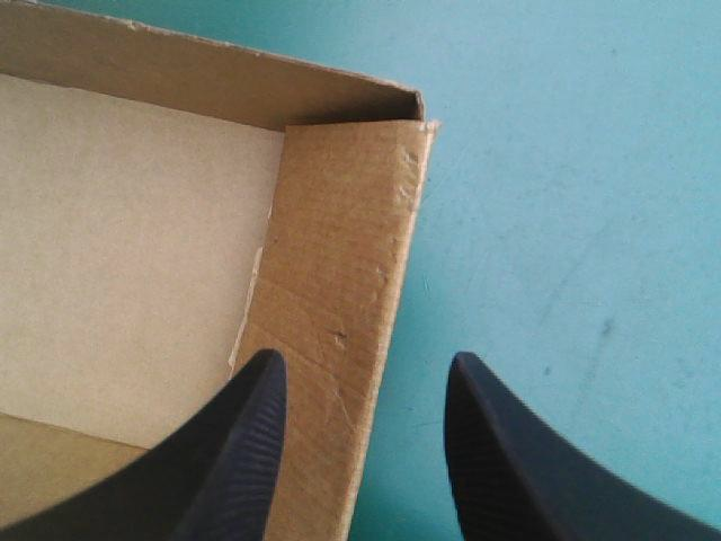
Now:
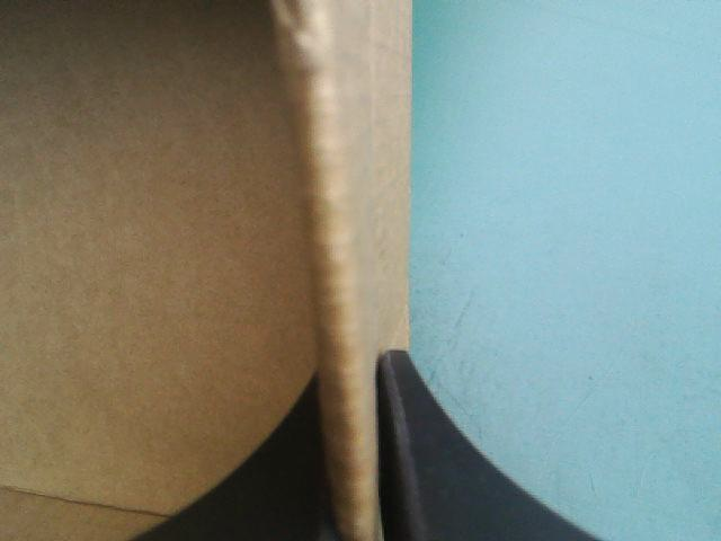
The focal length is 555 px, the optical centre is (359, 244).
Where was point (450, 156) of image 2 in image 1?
out of view
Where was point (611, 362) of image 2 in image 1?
[428, 162]
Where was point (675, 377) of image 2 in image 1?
[494, 171]
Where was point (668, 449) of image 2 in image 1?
[480, 246]
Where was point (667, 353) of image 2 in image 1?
[489, 146]
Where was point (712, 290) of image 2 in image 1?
[546, 69]
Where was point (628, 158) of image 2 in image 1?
out of view
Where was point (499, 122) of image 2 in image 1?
out of view
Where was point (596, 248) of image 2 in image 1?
[421, 28]
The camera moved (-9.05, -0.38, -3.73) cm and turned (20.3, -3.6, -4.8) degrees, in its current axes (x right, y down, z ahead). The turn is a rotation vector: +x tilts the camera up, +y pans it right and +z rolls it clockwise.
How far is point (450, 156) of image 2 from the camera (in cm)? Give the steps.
Match in image 1: out of view, so can't triangulate
Depth by eye ≈ 38.0 cm
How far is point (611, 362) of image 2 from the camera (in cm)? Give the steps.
Match in image 1: (428, 162)
Lens distortion: small
Without the rotation = (428, 162) rotated by (-20.3, 3.6, 4.8) degrees = (464, 369)
Parallax in x = 464 - 611 = -147 px
Pixels from centre = 464 - 359 = 105 px
Depth = (focal length × move right - pixels from centre × move ahead) / parallax = (555 × (-9.05) - 105 × (-3.73)) / (-147) = (-5022.75 - (-391.65)) / (-147) = -4631.1 / (-147) = 31.5 cm
